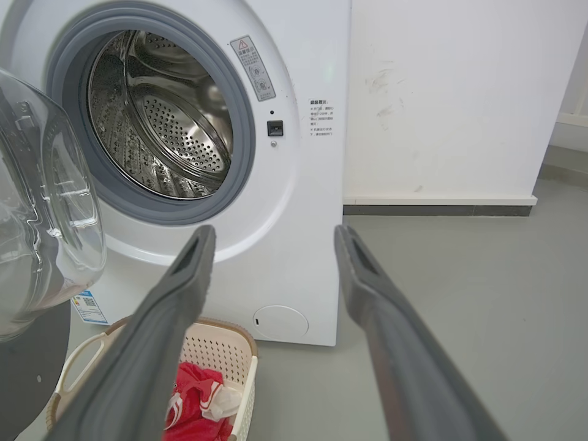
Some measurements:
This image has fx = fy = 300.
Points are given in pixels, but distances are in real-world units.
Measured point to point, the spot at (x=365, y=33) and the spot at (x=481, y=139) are 48.1 centimetres apart.
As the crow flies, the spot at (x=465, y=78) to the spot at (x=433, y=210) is 43.1 centimetres.
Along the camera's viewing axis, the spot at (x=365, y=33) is 85.2 centimetres out.
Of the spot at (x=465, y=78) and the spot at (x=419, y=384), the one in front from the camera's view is the spot at (x=419, y=384).
